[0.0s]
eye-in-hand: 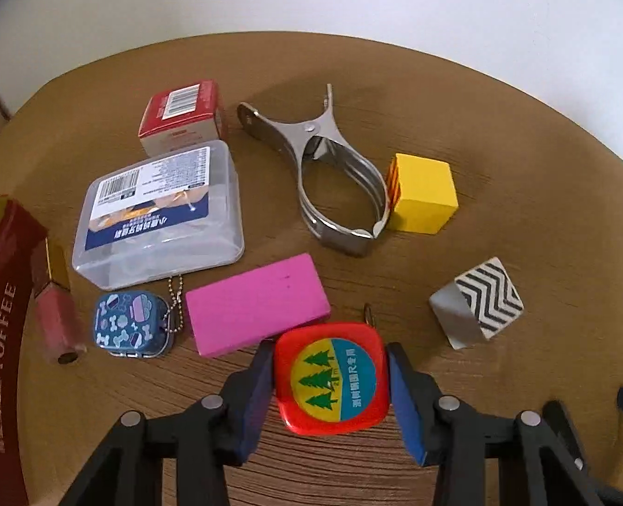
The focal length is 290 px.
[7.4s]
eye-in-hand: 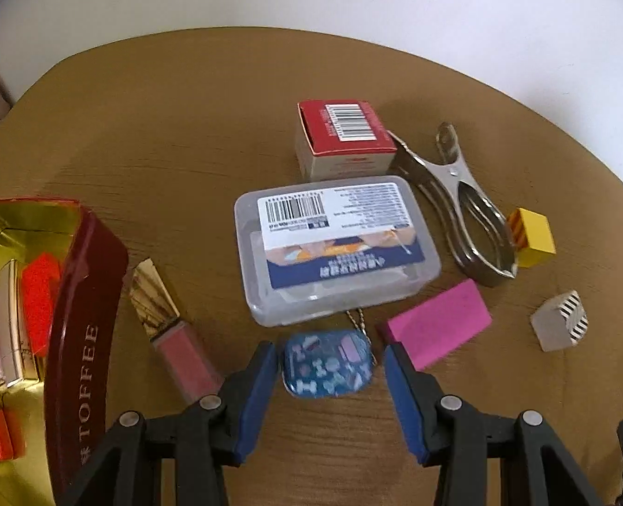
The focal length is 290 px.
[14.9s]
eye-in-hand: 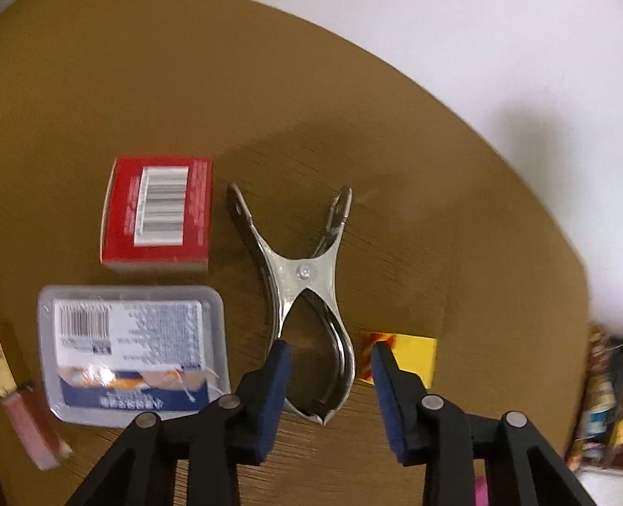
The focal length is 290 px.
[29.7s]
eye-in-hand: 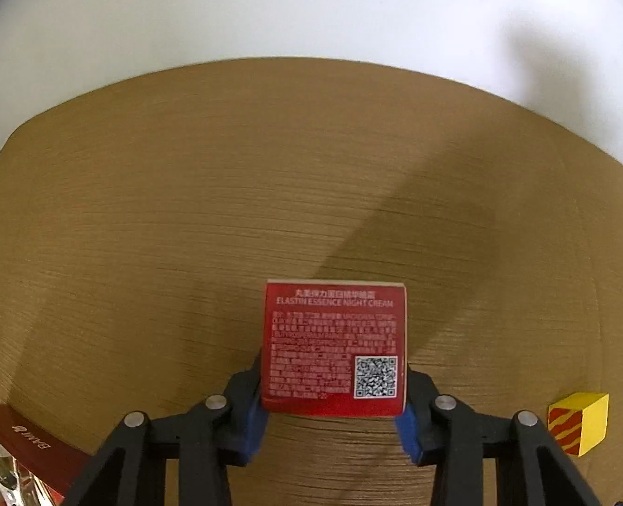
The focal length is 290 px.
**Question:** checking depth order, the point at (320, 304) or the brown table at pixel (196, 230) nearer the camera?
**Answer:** point at (320, 304)

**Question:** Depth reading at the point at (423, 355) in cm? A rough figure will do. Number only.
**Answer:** 13

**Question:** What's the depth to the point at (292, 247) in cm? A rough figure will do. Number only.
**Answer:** 15

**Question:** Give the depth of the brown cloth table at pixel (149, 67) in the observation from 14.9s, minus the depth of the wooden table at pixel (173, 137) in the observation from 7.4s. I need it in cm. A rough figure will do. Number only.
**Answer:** -4

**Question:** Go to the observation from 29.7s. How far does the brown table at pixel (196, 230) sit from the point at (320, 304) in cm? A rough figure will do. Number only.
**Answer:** 10

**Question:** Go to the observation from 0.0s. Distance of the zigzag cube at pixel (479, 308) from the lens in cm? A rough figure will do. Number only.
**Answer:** 15

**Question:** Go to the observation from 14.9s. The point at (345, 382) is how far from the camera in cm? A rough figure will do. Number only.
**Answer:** 14

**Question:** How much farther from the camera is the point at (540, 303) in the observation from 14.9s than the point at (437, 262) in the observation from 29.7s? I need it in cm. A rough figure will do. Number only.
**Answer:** 10

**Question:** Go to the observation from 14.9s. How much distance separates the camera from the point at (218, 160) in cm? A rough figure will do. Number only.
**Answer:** 15

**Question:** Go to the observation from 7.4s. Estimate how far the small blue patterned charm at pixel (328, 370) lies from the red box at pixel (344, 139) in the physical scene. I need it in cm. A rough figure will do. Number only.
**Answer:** 11

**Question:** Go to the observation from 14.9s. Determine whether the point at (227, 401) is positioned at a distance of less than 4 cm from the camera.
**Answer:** No.

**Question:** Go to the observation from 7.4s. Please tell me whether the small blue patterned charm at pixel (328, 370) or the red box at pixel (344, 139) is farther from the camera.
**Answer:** red box

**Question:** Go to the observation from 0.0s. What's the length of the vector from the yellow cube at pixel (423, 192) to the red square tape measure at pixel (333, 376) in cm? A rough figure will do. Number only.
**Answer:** 13

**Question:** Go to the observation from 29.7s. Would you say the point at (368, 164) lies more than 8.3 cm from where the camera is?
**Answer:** Yes.

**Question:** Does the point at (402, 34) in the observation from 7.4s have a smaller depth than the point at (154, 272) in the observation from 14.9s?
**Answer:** No.

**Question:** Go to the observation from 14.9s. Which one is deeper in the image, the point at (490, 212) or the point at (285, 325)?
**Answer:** point at (490, 212)

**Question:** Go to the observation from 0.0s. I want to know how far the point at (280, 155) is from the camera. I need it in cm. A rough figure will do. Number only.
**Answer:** 22

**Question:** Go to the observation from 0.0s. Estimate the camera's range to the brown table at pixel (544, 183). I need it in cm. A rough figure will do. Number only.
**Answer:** 22

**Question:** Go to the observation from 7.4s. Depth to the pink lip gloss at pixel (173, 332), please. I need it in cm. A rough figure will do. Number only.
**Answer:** 12

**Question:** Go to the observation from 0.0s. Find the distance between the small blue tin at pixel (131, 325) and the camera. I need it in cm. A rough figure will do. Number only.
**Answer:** 15

